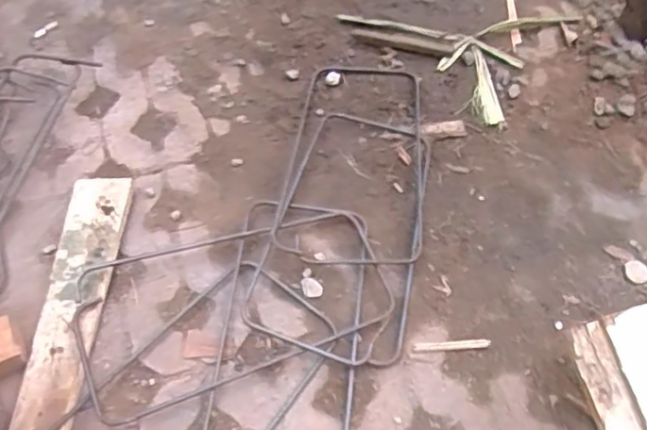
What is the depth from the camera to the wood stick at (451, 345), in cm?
69.6
